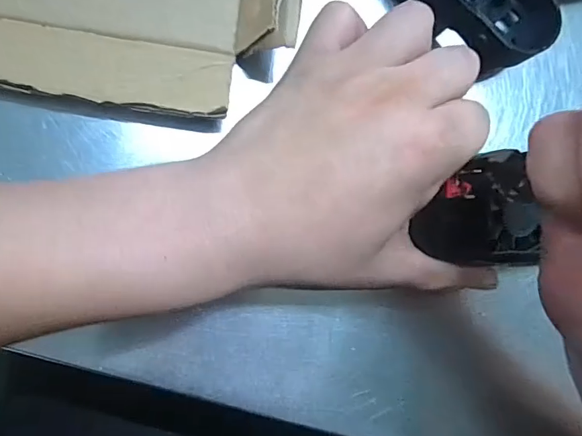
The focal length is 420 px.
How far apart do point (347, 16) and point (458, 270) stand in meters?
0.119

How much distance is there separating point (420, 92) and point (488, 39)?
6.9 cm

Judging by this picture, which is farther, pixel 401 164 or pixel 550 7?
pixel 550 7

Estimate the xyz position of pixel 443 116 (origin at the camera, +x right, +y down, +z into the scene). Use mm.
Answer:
(54, -38, 164)

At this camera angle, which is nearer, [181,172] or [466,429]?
[181,172]

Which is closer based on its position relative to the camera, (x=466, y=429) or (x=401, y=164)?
(x=401, y=164)

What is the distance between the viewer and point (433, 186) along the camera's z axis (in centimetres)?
16.9

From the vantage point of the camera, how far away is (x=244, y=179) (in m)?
0.156

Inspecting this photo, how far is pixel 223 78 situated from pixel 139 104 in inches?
1.64

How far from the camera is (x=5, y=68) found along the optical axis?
0.167m

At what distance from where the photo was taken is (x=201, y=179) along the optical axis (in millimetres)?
157

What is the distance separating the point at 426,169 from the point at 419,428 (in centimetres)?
15.0

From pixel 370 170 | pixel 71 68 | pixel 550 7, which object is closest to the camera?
pixel 370 170

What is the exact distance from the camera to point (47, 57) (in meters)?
0.174

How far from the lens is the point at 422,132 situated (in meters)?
0.158

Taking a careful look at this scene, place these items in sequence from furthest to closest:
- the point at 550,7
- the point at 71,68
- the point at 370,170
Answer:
the point at 550,7 → the point at 71,68 → the point at 370,170

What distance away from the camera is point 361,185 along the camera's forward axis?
0.511ft

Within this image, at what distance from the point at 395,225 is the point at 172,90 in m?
0.112

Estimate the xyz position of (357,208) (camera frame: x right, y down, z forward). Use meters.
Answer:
(0.022, -0.004, 0.158)

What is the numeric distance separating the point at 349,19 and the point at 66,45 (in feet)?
0.420

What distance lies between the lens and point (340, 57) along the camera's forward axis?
17.3cm

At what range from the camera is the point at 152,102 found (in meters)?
0.181

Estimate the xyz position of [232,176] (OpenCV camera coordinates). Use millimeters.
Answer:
(-23, -16, 157)
